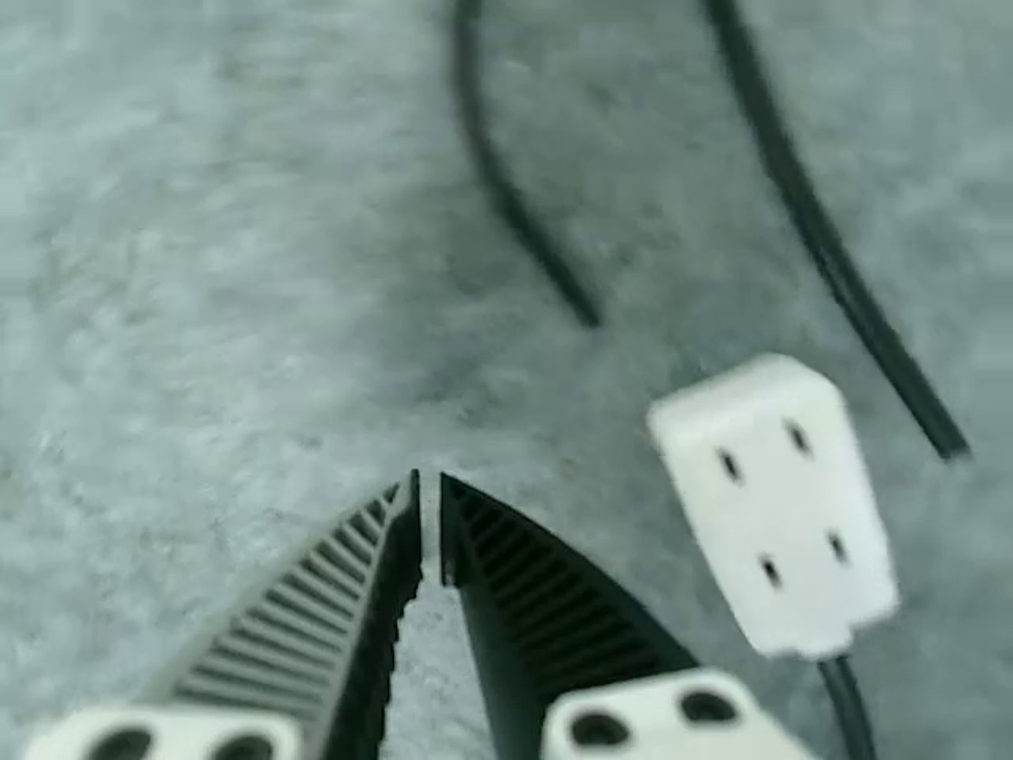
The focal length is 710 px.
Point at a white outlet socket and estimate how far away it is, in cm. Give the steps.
Location: (776, 504)
Opposite edges: (728, 373), (846, 646)
Span in pixels = √((846 − 728)² + (646 − 373)²) = 297 px
True span ≈ 5.2 cm
Distance from the camera = focal length × true span ÷ span in pixels = 710 × 5.2 ÷ 297 = 12.4 cm
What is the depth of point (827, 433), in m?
0.117
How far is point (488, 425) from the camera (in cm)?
14.1
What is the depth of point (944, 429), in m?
0.138
